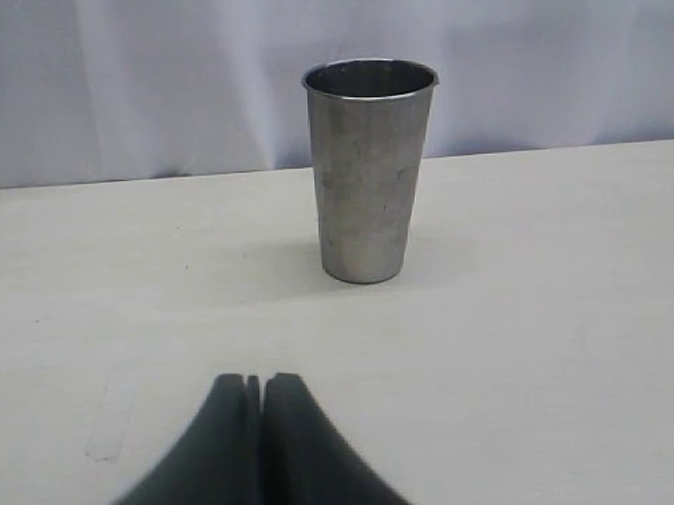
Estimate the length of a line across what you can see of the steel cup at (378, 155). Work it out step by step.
Physical size ~ 15.8 cm
Edge pixels: (368, 59), (391, 277)
Size in pixels = sqrt((391 - 368)**2 + (277 - 59)**2) = 219 px
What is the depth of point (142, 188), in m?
0.654
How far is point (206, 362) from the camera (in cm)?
42.7
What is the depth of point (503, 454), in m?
0.351
